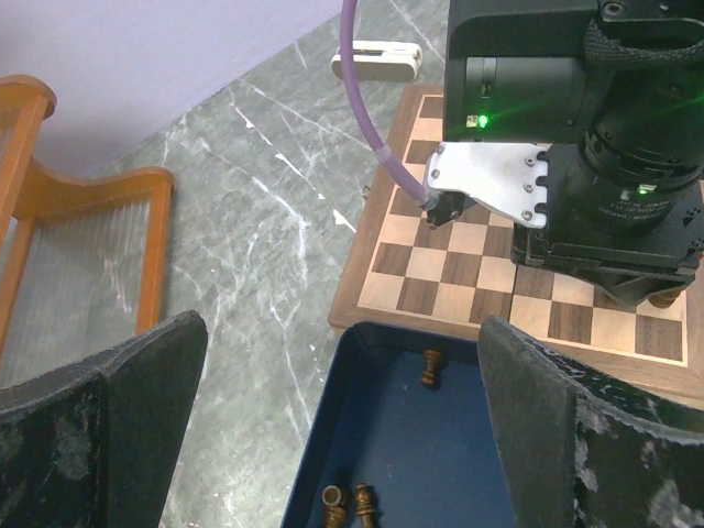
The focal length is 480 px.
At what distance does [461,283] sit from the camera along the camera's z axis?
1.272 ft

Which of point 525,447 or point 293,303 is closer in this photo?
point 525,447

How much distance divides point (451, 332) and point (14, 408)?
32.3 centimetres

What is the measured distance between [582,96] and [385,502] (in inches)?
11.55

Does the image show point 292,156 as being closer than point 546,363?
No

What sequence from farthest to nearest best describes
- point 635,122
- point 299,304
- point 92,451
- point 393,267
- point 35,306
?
1. point 35,306
2. point 299,304
3. point 393,267
4. point 635,122
5. point 92,451

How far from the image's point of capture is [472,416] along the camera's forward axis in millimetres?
356

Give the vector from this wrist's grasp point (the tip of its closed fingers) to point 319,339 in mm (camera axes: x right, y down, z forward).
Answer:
(-25, 48, 270)

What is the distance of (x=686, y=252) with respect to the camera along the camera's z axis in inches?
9.69

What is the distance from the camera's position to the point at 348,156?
519mm

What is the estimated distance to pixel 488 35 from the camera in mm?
175

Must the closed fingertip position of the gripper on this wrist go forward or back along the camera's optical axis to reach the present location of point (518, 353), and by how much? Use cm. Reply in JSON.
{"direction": "back", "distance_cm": 4.0}

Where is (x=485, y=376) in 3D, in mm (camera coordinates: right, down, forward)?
(39, 33, 139)

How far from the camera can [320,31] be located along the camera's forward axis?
25.40 inches

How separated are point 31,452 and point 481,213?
0.387 m

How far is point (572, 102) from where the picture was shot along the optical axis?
0.609ft

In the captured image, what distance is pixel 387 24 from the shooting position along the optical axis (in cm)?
62.1

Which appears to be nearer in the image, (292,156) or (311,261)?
(311,261)

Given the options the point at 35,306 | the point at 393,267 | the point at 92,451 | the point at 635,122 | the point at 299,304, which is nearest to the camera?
the point at 92,451

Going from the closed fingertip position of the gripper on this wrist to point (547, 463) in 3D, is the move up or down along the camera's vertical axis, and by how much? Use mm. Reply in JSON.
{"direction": "down", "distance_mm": 21}

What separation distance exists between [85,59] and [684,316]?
0.619m

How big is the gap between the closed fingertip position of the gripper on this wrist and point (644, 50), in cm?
14.1

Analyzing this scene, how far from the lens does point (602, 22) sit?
15.9 cm

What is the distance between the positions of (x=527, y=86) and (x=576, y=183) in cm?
8.4

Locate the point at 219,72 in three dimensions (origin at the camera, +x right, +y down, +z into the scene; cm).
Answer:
(-17.1, -24.8, 61.6)

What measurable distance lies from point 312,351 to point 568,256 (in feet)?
0.753

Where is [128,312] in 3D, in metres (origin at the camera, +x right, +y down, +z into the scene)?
(-0.223, 0.049, 0.474)
